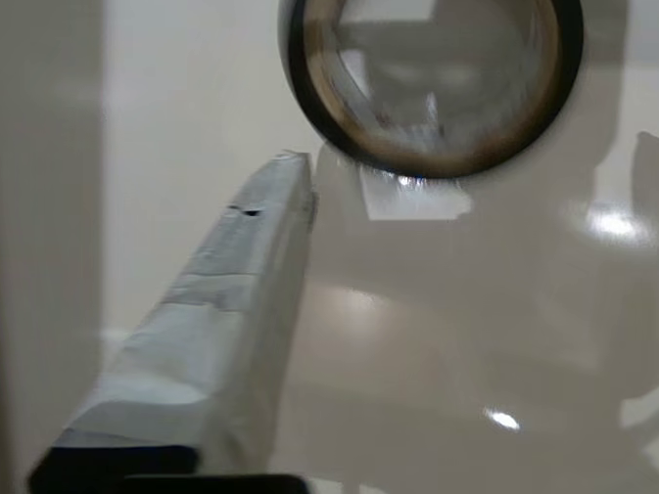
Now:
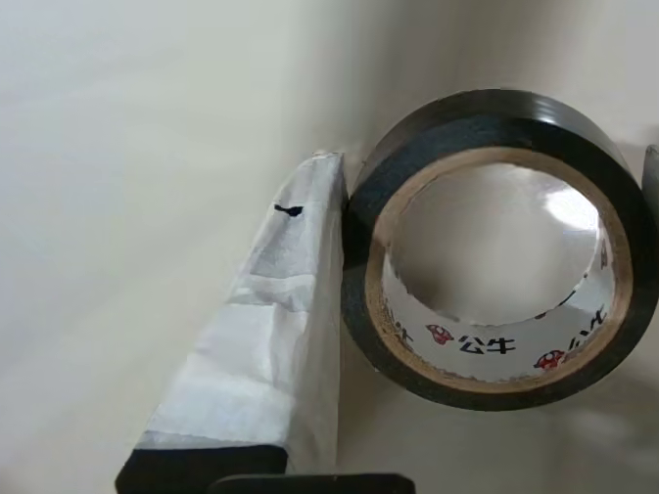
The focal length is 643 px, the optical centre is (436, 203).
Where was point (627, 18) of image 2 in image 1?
[246, 65]
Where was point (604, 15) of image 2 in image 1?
[202, 64]
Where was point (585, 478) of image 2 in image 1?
out of view
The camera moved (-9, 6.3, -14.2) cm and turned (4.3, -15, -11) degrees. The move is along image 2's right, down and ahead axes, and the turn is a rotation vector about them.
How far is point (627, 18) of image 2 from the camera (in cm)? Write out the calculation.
Same point in image 1: (246, 65)
Lens distortion: small
Without the rotation = (246, 65) rotated by (-4.3, 15, 11) degrees = (444, 103)
Parallax in x = 444 − 627 = -183 px
Pixels from centre = 444 − 436 = 8 px
Depth = (focal length × move right − pixels from centre × move ahead) / parallax = (643 × (-9) − 8 × (-14.2)) / (-183) = (-5787 − (-113.6)) / (-183) = -5673.4 / (-183) = 31.0 cm
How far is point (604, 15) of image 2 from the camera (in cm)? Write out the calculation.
Same point in image 1: (202, 64)
Lens distortion: small
Without the rotation = (202, 64) rotated by (-4.3, 15, 11) degrees = (405, 96)
Parallax in x = 405 − 604 = -199 px
Pixels from centre = 405 − 436 = -31 px
Depth = (focal length × move right − pixels from centre × move ahead) / parallax = (643 × (-9) − (-31) × (-14.2)) / (-199) = (-5787 − 440.2) / (-199) = -6227.2 / (-199) = 31.3 cm
